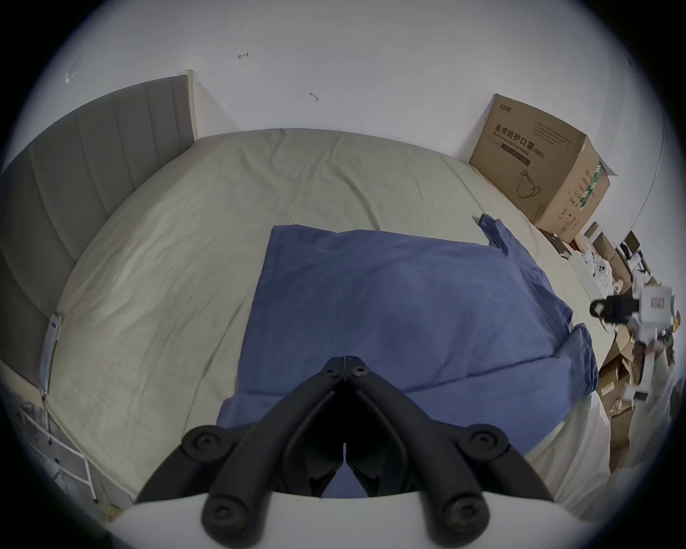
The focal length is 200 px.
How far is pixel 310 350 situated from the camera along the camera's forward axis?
19.5cm

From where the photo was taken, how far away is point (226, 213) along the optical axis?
1.035ft

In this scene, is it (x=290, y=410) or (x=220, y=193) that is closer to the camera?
(x=290, y=410)

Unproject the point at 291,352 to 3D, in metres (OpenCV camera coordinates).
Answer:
(-0.052, 0.078, 0.191)

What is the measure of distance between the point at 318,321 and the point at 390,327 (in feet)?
0.265

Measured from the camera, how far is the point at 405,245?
31.3 cm

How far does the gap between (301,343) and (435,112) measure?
1160 millimetres

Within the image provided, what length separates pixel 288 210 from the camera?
33.8cm

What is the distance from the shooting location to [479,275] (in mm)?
297

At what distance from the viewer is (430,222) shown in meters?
0.381

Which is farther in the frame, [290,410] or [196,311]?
[196,311]

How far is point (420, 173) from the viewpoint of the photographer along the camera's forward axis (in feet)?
1.872

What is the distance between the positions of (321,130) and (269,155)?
41.4 cm

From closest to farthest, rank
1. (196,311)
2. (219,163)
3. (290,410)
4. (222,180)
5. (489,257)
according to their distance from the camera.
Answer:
(290,410) → (196,311) → (489,257) → (222,180) → (219,163)

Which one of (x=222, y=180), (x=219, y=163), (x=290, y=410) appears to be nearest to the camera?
(x=290, y=410)

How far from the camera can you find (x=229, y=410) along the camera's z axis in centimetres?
14.2

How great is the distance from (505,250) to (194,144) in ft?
3.888

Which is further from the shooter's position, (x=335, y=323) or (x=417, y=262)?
(x=417, y=262)

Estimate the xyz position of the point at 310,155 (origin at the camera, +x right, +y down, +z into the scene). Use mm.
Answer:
(-97, -353, 526)

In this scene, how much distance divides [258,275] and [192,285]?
9.5cm

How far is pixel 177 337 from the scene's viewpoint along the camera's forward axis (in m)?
0.174

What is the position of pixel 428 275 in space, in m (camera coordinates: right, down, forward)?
(0.123, 0.000, 0.274)

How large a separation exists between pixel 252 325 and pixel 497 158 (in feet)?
4.038
